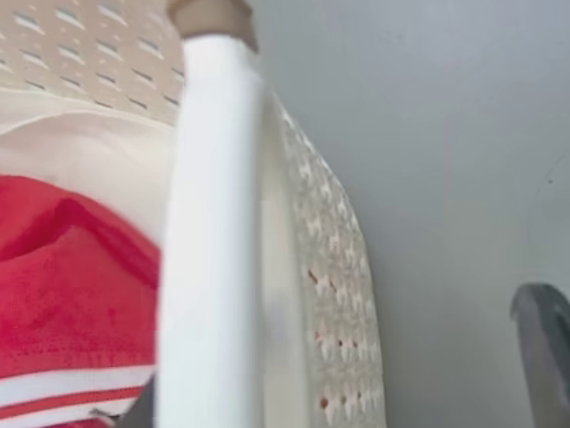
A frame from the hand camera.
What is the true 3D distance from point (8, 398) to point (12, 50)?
About 103 millimeters.
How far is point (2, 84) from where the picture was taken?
About 221 millimeters.
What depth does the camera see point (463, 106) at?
About 213 millimeters.
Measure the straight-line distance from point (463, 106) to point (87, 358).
About 136 millimeters.
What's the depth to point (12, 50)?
About 210 millimeters.
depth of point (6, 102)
About 219 millimeters.
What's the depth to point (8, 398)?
About 175 millimeters.
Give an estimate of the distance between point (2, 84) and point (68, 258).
About 68 millimeters.
